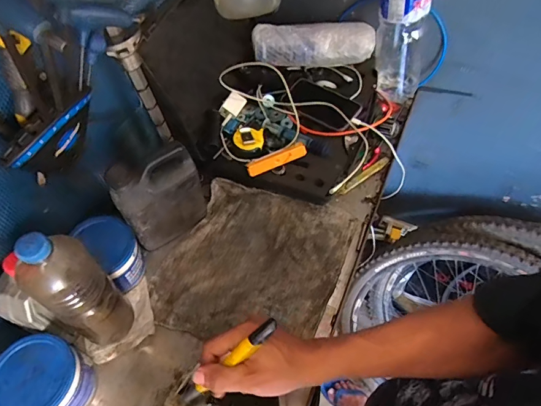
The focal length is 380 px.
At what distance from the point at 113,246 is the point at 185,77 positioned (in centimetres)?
32.8

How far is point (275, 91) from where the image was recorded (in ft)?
2.555

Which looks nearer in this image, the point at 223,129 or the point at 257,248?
the point at 257,248

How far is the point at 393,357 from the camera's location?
1.321 ft

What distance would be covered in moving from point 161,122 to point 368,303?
0.913 metres

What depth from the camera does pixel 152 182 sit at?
0.560 metres

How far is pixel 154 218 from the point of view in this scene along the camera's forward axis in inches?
23.38

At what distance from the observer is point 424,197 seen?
3.652ft

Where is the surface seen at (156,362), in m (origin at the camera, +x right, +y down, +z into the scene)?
(-0.173, 0.242, 0.572)

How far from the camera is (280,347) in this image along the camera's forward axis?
0.401 meters

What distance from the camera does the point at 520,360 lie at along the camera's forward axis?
1.225ft

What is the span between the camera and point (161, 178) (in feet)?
1.856

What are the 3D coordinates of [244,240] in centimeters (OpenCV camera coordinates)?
(-4.6, 6.7, 66.8)

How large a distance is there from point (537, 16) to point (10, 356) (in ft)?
2.987

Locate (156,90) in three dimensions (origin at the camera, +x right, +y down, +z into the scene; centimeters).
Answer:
(-17.8, -17.7, 59.1)

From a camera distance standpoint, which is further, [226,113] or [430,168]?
[430,168]

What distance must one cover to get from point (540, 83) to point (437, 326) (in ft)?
1.929

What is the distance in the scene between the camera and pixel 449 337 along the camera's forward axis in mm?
396

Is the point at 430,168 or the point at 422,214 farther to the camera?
the point at 422,214

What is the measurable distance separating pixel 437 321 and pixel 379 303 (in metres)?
0.844

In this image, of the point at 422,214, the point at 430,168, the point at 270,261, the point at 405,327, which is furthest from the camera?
the point at 422,214

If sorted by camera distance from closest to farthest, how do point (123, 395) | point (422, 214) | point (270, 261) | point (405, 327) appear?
1. point (405, 327)
2. point (123, 395)
3. point (270, 261)
4. point (422, 214)

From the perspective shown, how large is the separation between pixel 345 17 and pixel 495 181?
56.1 cm
